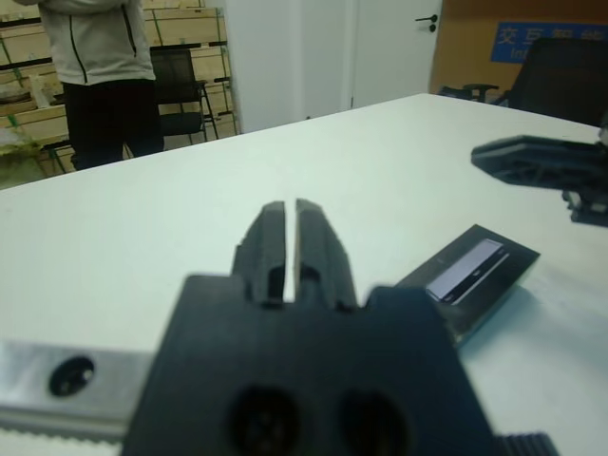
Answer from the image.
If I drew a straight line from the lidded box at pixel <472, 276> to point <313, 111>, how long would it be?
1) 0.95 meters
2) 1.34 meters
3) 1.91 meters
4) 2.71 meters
4
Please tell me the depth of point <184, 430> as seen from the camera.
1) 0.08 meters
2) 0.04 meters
2
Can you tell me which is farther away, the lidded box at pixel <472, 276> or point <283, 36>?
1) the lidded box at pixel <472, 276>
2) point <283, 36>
2
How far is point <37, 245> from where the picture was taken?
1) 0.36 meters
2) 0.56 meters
1
